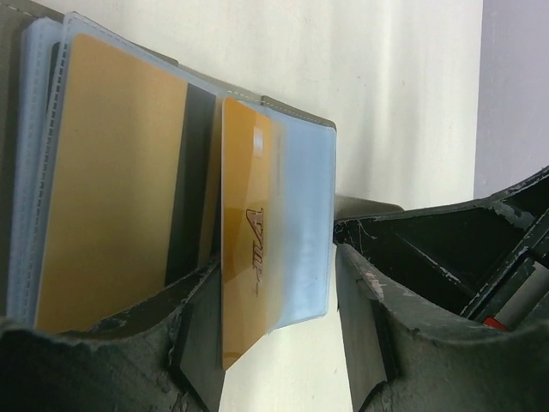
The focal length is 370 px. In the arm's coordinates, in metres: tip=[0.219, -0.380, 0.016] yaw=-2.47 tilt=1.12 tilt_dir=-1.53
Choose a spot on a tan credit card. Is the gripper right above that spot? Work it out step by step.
Tan credit card: at (251, 276)
Where the gripper would land: (271, 251)
Gap right in the image ≈ -0.015 m
Gap up in the image ≈ -0.007 m
Image right, in the arm's axes = (cos(yaw), sin(yaw)) = (cos(-2.47), sin(-2.47)) = (-0.783, -0.622)
Image up, in the arm's axes = (-sin(yaw), cos(yaw)) = (0.622, -0.783)
Move = gap right × image right + gap up × image up = -0.015 × (-0.783, -0.622) + (-0.007) × (0.622, -0.783) = (0.007, 0.015) m
New position = tip + move = (0.219, -0.380) + (0.007, 0.015) = (0.226, -0.365) m
Distance to move = √(0.007² + 0.015²) = 0.017 m
Lined up (within 0.02 m)? 0.017 < 0.02, so yes
